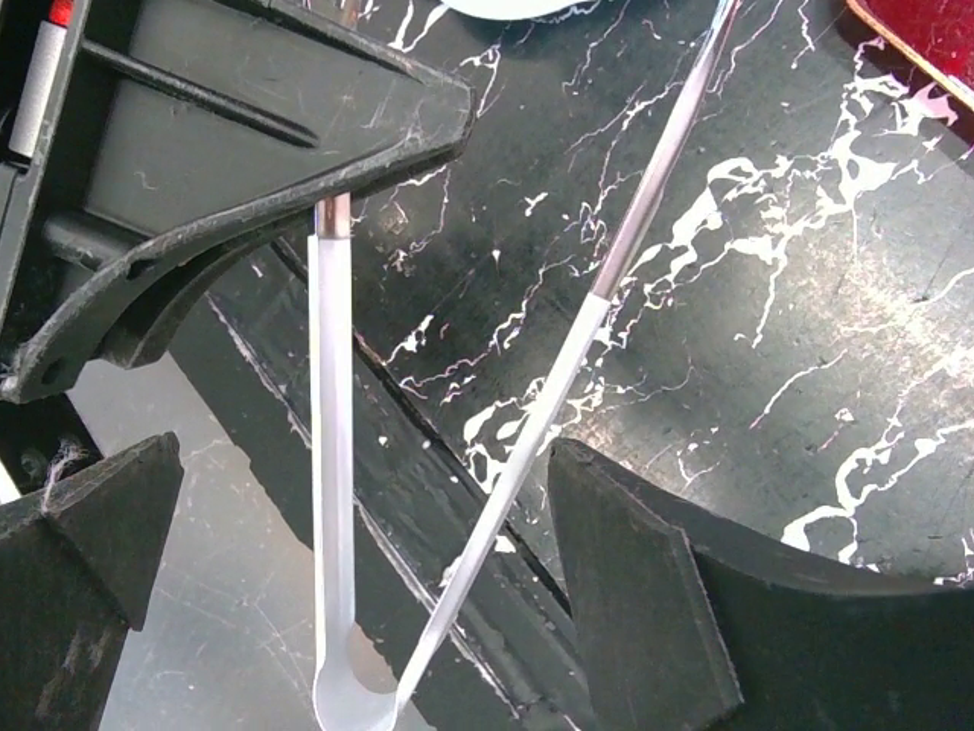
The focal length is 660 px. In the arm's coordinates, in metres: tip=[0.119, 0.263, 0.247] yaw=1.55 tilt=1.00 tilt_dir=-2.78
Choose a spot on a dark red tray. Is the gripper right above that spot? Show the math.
Dark red tray: at (968, 38)
Going straight down, the gripper lands at: (594, 414)
Gap right in the picture ≈ 0.158 m
Gap up in the picture ≈ 0.158 m
Picture right, in the arm's axes = (cos(yaw), sin(yaw)) = (cos(1.55), sin(1.55)) = (0.021, 1.000)
Picture up, in the arm's axes = (-sin(yaw), cos(yaw)) = (-1.000, 0.021)
Move = gap right * picture right + gap up * picture up = 0.158 * (0.021, 1.000) + 0.158 * (-1.000, 0.021) = (-0.155, 0.161) m
Goal = tip + move = (0.119, 0.263) + (-0.155, 0.161) = (-0.036, 0.424) m
Distance to move = sqrt((-0.155)^2 + 0.161^2) = 0.223 m
Lined up (within 0.02 m)? 0.223 >= 0.02, so no
